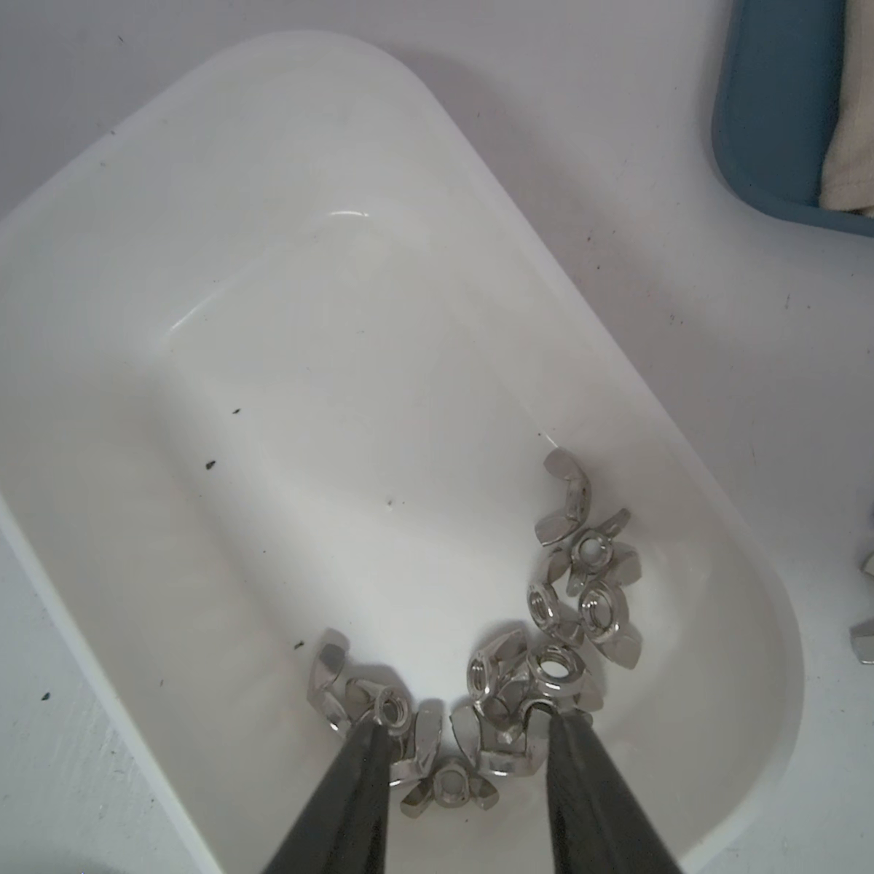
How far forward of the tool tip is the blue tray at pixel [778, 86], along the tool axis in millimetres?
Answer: ~173 millimetres
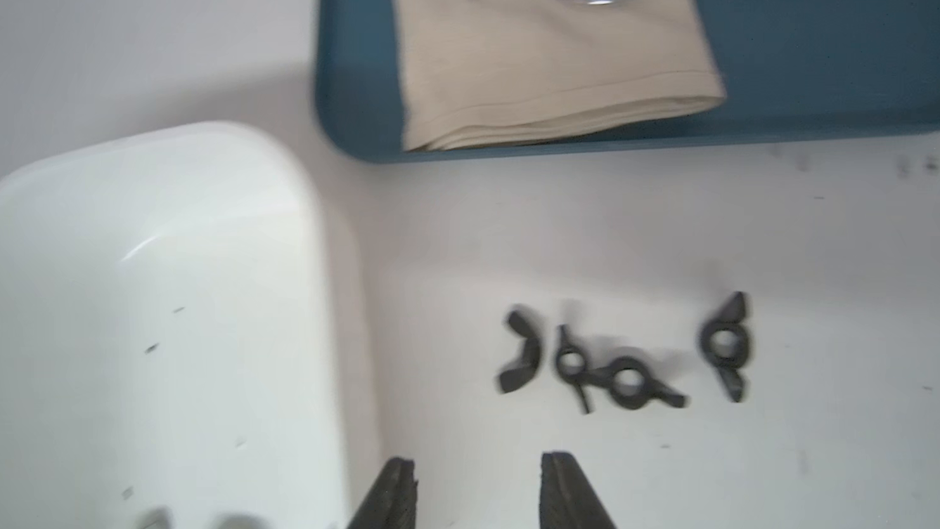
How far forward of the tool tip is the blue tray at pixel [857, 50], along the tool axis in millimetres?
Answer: ~137 millimetres
